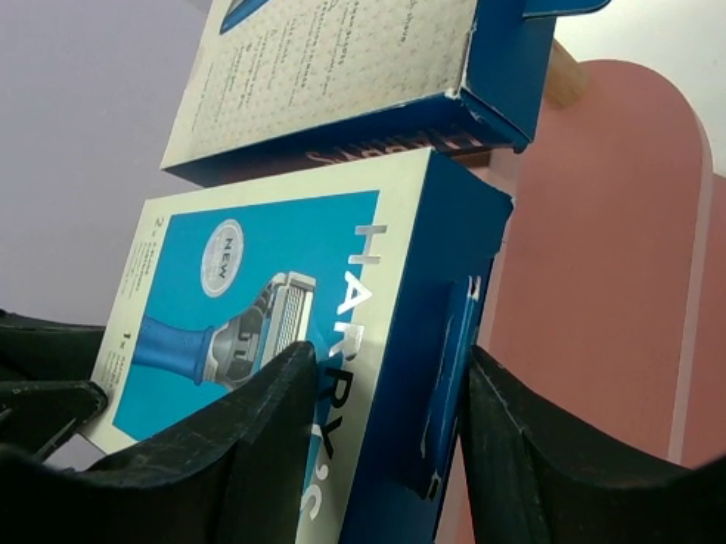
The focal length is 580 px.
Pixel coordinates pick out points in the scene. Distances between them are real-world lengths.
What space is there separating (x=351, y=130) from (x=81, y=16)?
714mm

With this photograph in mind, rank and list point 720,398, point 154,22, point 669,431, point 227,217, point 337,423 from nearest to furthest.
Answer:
1. point 337,423
2. point 227,217
3. point 669,431
4. point 720,398
5. point 154,22

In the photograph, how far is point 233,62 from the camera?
250 millimetres

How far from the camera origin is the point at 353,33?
0.594 feet

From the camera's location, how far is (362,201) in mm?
155

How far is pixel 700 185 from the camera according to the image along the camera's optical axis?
0.947 ft

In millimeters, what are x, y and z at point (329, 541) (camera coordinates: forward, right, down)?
(128, -7, 60)

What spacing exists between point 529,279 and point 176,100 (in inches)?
25.16

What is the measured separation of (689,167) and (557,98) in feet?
0.313

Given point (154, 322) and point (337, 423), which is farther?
point (154, 322)

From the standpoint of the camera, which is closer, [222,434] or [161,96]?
[222,434]

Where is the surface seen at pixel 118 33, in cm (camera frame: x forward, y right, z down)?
(76.5, -31.7, -31.2)

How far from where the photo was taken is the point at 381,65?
16.4 cm

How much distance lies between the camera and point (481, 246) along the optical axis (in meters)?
0.150

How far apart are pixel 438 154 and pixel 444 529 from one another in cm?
9.9

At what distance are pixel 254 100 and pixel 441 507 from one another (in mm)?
160

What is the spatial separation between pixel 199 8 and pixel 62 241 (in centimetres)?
38.0

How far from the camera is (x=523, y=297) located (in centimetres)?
34.9

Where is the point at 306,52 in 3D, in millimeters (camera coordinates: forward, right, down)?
(201, -19, -76)

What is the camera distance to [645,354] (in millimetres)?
284

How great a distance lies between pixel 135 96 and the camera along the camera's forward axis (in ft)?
2.559

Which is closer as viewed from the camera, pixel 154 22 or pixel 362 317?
pixel 362 317

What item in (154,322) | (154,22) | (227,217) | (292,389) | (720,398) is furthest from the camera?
(154,22)
